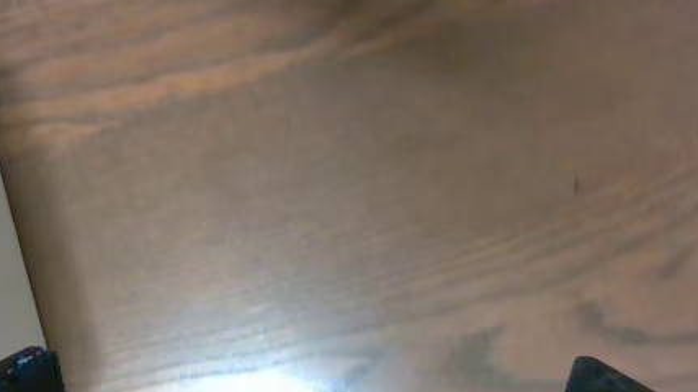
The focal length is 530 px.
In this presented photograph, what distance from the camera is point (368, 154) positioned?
1.054ft

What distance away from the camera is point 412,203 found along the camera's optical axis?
0.322 meters

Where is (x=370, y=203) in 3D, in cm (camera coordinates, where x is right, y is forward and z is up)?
(1.2, 32.1, -0.4)

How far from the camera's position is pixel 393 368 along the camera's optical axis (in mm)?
319

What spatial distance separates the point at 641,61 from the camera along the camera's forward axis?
0.328 metres

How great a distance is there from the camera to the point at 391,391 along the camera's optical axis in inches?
12.57

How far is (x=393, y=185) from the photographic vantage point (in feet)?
1.055

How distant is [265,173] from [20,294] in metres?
0.162

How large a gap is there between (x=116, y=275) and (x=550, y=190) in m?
0.266

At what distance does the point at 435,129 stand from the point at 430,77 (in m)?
0.032

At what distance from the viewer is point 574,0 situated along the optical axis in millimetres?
328

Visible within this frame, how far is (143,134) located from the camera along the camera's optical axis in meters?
0.317

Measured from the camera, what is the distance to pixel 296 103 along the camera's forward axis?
32.0cm

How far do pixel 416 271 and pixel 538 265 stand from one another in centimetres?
7.2

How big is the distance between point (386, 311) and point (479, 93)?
141mm

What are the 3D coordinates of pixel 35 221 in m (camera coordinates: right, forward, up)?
(-0.195, 0.313, -0.016)

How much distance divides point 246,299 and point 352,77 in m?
0.149

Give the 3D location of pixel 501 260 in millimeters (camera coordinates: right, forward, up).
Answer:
(90, 323, -38)
